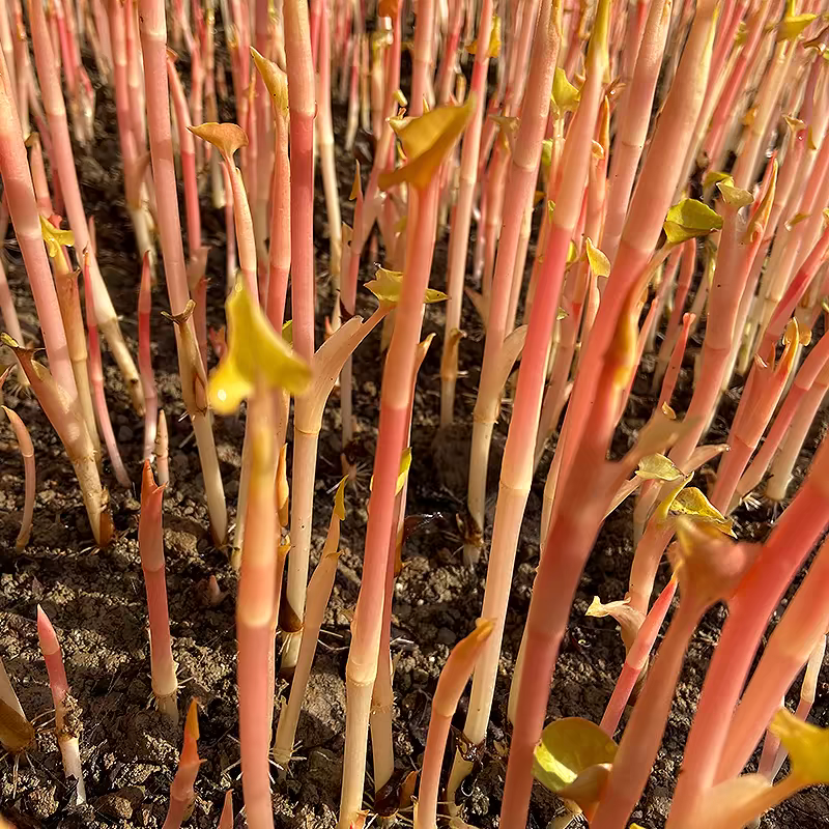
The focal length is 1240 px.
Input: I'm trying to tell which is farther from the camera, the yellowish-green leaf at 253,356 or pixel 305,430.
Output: pixel 305,430
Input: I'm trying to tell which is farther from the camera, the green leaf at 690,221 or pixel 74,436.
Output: pixel 74,436
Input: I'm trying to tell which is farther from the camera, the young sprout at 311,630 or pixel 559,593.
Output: the young sprout at 311,630
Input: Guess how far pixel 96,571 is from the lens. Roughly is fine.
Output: about 67 centimetres
